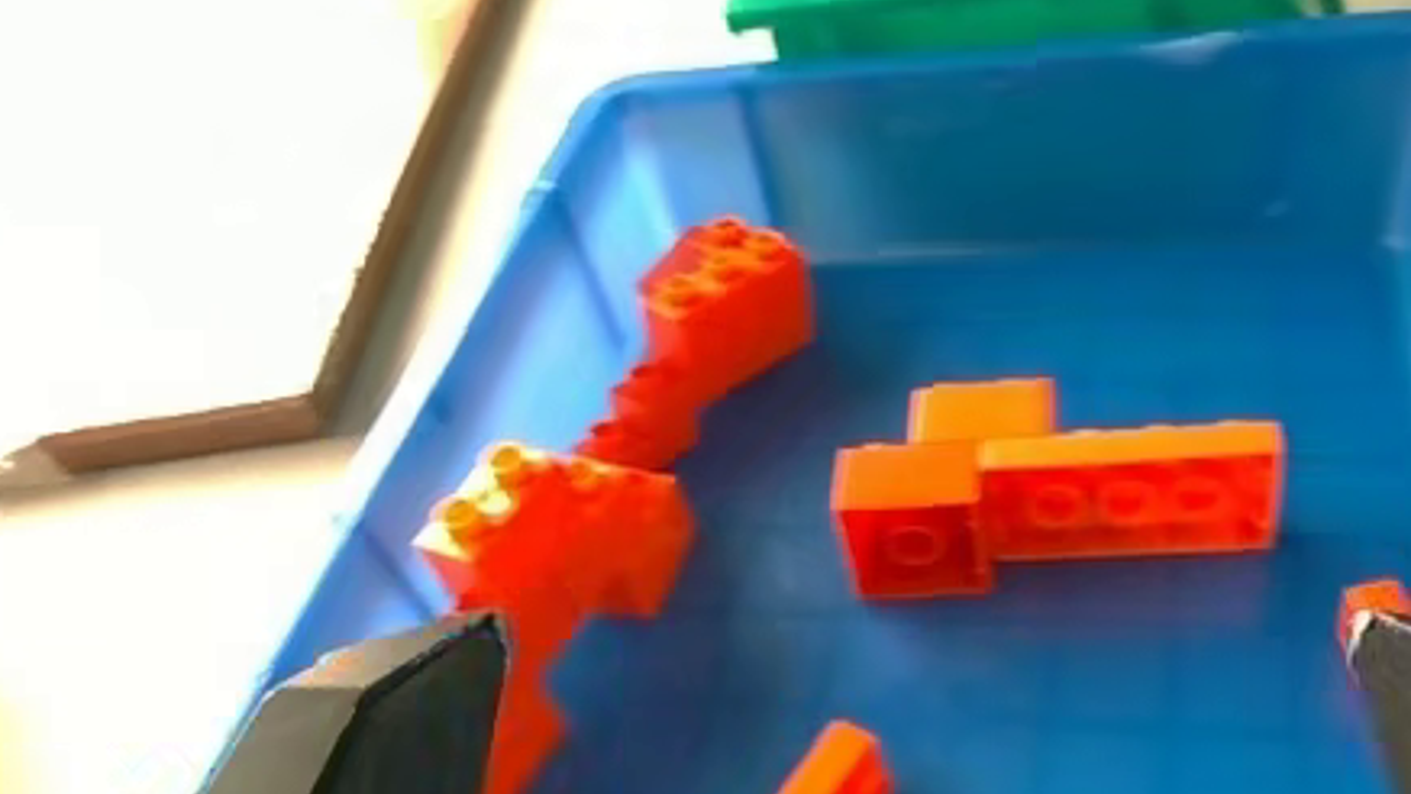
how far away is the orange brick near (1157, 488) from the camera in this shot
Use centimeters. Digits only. 25.0
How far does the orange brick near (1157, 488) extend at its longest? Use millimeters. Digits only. 57
